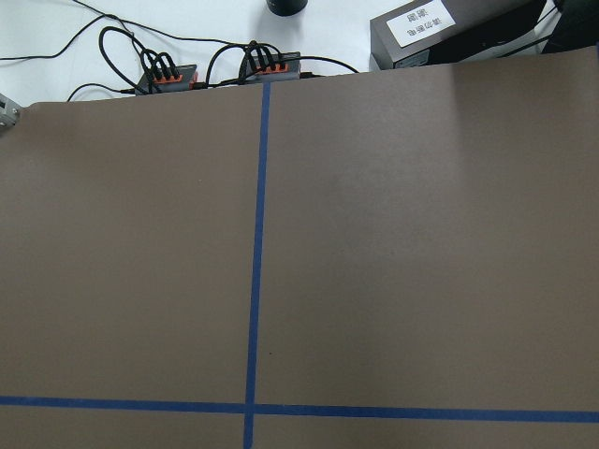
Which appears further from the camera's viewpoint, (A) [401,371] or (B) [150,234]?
(B) [150,234]

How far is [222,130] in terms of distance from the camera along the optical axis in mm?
562

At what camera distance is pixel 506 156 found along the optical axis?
487mm

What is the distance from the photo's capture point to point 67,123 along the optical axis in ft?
1.998

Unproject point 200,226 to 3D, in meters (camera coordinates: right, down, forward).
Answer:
(-0.122, 0.005, 0.530)

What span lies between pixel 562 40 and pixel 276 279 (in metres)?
0.495

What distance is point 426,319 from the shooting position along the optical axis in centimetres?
45.5

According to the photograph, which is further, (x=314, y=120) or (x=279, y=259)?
(x=314, y=120)

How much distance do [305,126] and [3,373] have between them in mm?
477

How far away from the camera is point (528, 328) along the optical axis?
0.436 m

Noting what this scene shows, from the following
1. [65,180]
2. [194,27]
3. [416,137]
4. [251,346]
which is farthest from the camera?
[194,27]

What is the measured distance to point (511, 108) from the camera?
0.502 m

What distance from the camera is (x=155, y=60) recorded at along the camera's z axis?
0.685 m

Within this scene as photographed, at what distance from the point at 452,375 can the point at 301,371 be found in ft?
0.507

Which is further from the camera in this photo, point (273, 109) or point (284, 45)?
point (284, 45)

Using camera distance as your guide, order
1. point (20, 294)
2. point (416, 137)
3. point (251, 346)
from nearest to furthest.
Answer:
point (251, 346) < point (416, 137) < point (20, 294)

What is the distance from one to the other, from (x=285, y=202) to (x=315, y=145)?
0.081m

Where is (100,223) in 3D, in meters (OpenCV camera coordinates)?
(-0.256, 0.000, 0.556)

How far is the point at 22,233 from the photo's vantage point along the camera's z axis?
0.572 meters

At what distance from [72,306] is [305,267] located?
0.962 feet

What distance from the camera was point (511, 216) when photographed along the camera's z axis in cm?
46.9

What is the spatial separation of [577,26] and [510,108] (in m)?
0.176

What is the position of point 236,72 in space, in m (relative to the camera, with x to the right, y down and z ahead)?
(-0.104, -0.247, 0.707)
